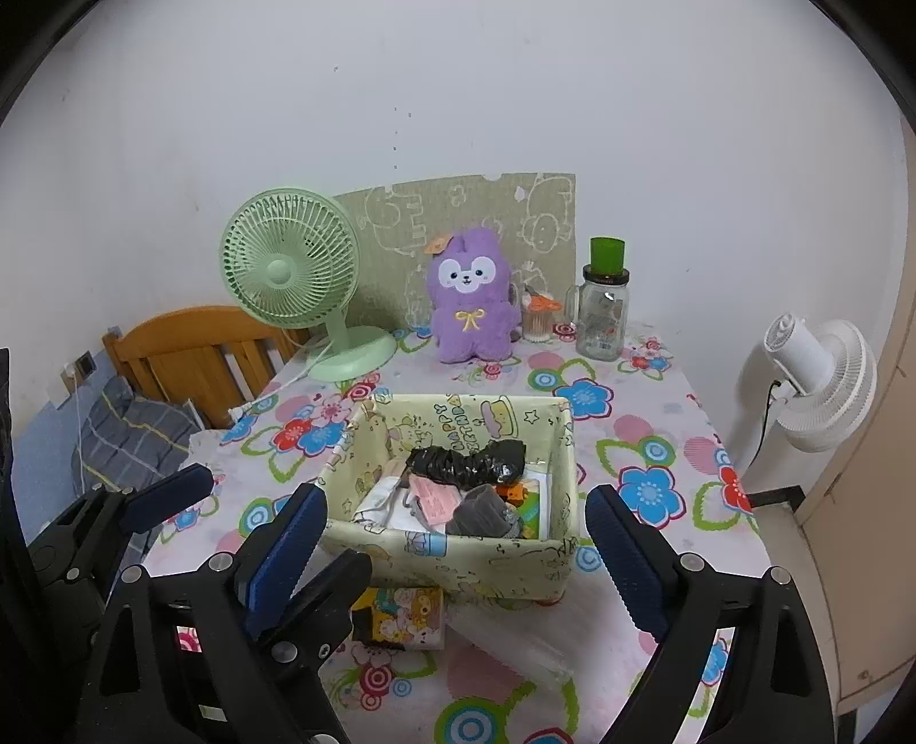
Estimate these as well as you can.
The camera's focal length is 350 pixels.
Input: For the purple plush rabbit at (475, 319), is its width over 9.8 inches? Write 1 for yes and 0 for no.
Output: 0
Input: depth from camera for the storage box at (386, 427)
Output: 36.0 centimeters
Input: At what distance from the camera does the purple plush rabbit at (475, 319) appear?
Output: 52.8 centimeters
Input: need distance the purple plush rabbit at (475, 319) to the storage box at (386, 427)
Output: 24.5 centimeters
